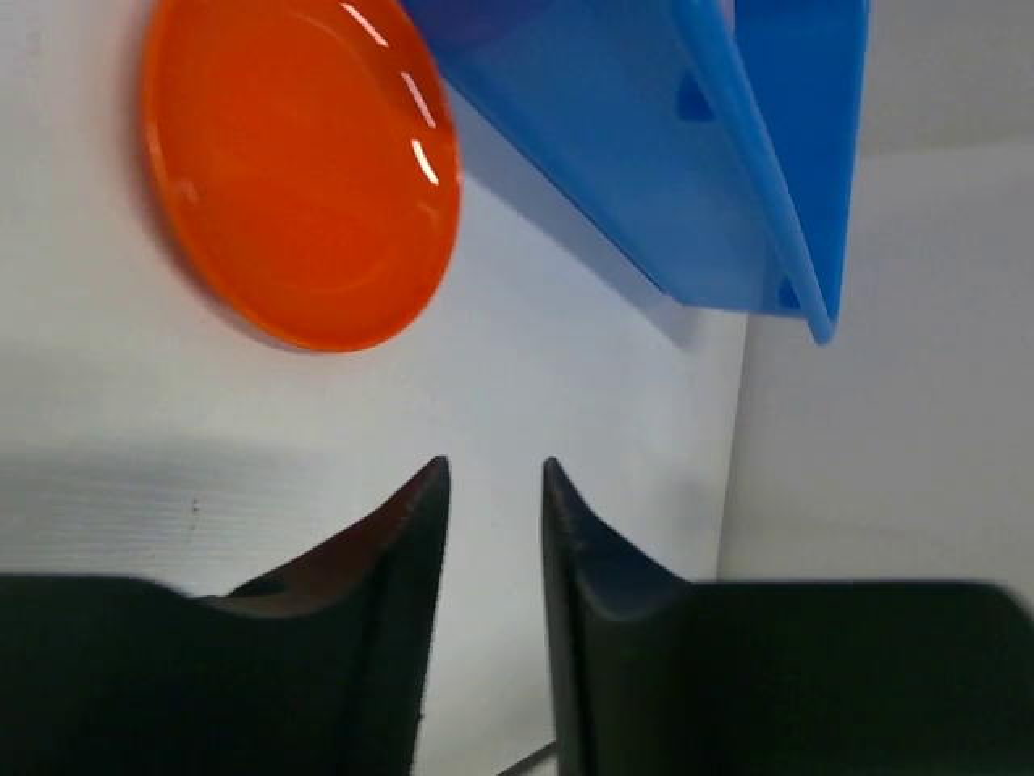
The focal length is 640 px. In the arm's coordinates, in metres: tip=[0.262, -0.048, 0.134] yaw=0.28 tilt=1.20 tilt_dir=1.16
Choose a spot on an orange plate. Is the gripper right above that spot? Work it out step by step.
Orange plate: at (299, 133)
Going straight down, the gripper lands at: (182, 424)
Error right in the picture ≈ 0.046 m
Error up in the picture ≈ 0.109 m
Picture right, in the arm's axes = (cos(yaw), sin(yaw)) = (cos(0.28), sin(0.28)) = (0.961, 0.276)
Picture up, in the arm's axes = (-sin(yaw), cos(yaw)) = (-0.276, 0.961)
Move = error right × picture right + error up × picture up = 0.046 × (0.961, 0.276) + 0.109 × (-0.276, 0.961) = (0.014, 0.117) m
Goal = tip + move = (0.262, -0.048) + (0.014, 0.117) = (0.276, 0.069) m
Length of the move = √(0.014² + 0.117²) = 0.118 m
Lined up (within 0.02 m)? 0.118 ≥ 0.02, so no
